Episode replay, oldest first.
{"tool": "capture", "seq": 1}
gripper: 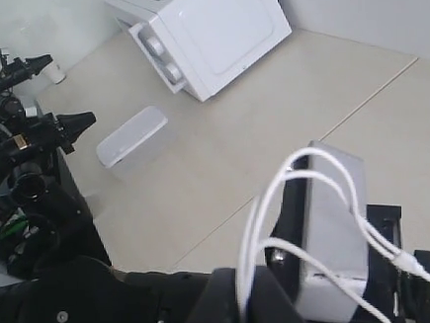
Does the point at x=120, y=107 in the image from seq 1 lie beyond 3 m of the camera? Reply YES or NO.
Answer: NO
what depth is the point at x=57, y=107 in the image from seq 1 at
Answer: Around 1.83 m
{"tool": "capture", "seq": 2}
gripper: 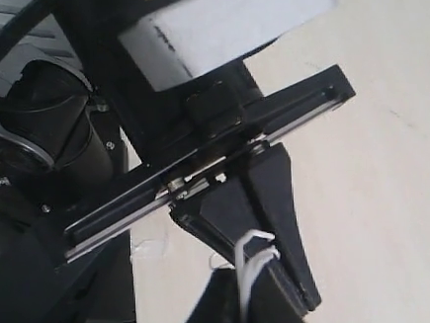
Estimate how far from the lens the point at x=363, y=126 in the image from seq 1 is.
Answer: Around 0.87 m
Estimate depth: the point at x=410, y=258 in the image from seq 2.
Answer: Around 0.51 m
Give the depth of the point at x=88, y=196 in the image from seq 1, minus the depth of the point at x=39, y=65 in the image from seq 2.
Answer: 0.77 m
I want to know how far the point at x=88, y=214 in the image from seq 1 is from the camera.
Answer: Around 1.13 m
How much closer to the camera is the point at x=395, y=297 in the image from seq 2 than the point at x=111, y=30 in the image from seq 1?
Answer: 1.59 m
